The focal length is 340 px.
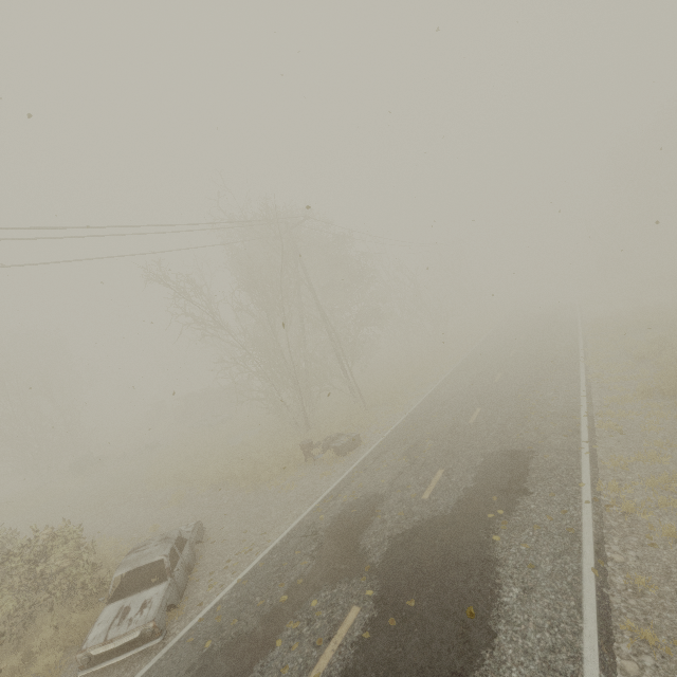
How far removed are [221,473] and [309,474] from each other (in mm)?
4995

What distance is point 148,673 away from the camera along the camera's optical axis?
655 cm

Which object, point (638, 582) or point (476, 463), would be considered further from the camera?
point (476, 463)

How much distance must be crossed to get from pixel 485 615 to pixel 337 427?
1358 cm

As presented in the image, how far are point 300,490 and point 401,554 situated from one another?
231 inches

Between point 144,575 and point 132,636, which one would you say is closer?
point 132,636

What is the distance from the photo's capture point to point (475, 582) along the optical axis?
6266 mm

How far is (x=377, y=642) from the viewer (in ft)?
18.6

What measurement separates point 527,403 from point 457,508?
6960 mm

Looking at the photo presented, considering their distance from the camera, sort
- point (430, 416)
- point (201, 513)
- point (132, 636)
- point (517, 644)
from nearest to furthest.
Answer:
point (517, 644) < point (132, 636) < point (201, 513) < point (430, 416)

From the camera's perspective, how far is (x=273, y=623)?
263 inches

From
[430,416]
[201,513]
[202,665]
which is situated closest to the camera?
[202,665]

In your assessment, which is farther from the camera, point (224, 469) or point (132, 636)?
point (224, 469)

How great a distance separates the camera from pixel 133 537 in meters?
13.2

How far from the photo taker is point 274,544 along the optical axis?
9.45 meters

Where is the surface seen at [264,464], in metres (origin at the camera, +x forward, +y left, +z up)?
(15.69, 3.41, -5.86)

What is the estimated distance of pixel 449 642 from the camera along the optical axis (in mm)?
5344

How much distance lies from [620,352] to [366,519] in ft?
51.8

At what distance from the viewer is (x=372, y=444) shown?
1457 centimetres
